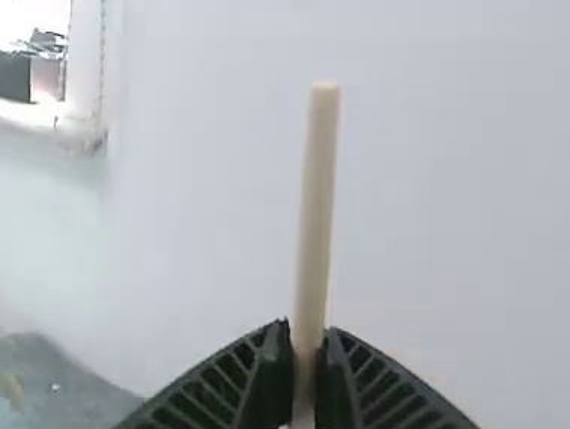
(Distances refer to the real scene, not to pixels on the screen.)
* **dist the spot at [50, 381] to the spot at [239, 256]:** 25.2 centimeters.
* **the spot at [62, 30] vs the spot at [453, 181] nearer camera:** The spot at [453, 181].
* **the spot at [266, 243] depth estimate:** 60.8 centimeters.
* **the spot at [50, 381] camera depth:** 71.9 centimeters.
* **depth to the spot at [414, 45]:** 49.0 centimeters.
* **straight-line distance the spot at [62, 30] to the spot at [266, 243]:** 30.9 centimeters.
